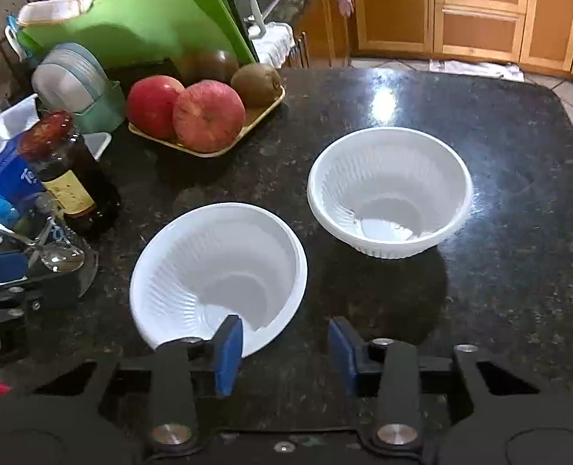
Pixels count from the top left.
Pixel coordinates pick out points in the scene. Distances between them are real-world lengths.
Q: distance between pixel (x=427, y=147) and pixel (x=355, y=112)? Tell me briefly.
Roughly 15.5 cm in a straight line.
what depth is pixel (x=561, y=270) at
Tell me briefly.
27.1 cm from the camera.
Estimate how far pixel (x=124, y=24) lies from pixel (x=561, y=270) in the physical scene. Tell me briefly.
Best guess: 64.3 cm.
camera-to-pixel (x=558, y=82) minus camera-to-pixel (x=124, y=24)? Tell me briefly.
Around 150.1 cm deeper.
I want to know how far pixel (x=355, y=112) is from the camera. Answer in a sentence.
It's about 44.0 cm away.
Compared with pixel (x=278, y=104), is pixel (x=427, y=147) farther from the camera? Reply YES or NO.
NO
